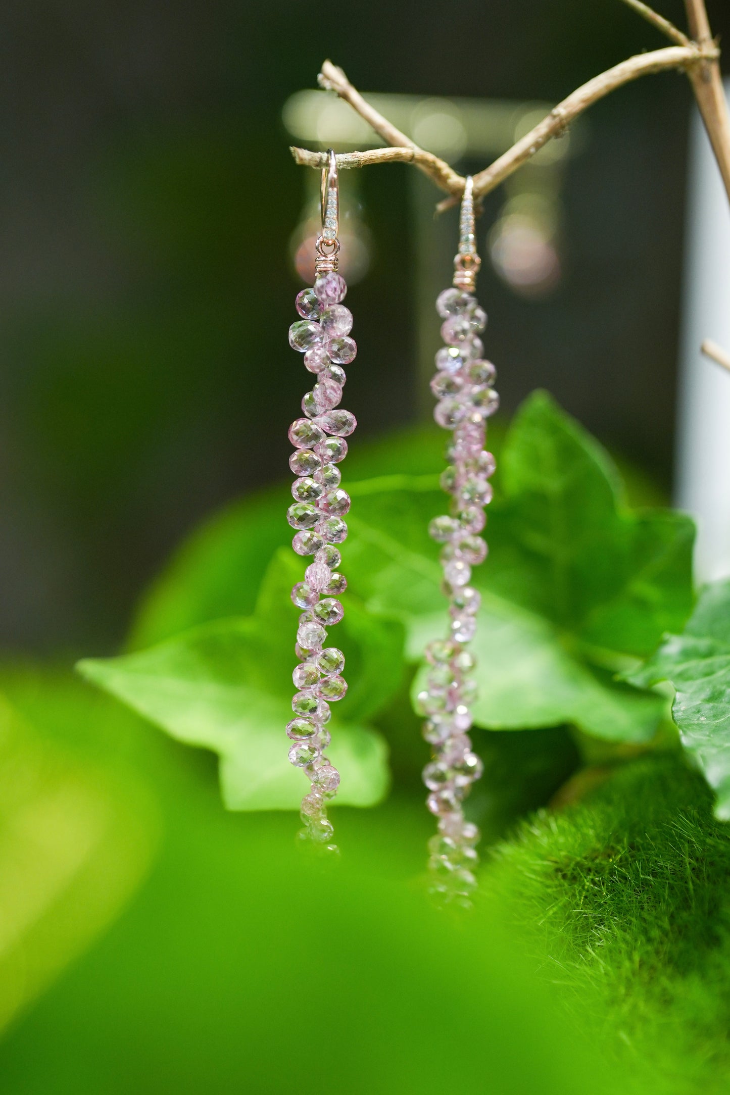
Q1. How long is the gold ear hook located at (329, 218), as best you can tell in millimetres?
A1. 16 mm.

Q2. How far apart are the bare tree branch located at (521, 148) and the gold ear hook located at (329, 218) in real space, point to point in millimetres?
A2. 27 mm.

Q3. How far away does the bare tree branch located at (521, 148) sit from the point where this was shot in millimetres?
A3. 167 mm.

